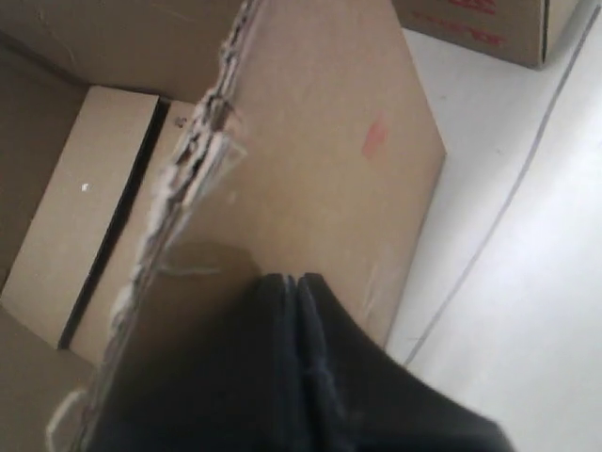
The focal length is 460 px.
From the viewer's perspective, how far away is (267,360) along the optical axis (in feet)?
0.25

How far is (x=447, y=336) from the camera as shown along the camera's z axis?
24.4cm

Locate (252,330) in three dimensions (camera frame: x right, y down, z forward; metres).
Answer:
(-0.009, 0.023, 0.085)

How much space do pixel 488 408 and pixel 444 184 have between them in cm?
11.7

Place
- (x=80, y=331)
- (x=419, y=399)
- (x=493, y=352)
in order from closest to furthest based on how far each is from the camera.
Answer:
(x=419, y=399), (x=493, y=352), (x=80, y=331)

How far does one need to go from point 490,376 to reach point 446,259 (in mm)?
61

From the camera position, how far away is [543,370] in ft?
0.72

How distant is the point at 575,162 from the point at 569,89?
40 mm

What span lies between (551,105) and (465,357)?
140 millimetres

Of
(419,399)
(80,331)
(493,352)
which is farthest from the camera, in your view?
(80,331)

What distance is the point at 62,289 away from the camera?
360mm

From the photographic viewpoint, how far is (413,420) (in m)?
0.06

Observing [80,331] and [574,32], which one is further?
[80,331]

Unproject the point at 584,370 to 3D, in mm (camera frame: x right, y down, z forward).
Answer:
(131, 76, 214)

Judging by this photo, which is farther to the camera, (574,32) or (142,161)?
(142,161)

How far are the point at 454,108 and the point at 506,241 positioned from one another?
83 millimetres

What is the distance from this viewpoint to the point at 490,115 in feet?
0.86

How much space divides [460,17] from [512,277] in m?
0.14

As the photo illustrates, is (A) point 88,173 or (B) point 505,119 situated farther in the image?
(A) point 88,173

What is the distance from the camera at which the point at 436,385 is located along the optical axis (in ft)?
0.79

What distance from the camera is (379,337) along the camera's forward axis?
23.8 centimetres

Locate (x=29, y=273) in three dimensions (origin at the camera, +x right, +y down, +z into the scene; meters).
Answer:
(-0.219, 0.055, 0.380)

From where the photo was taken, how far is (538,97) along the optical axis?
0.25 meters
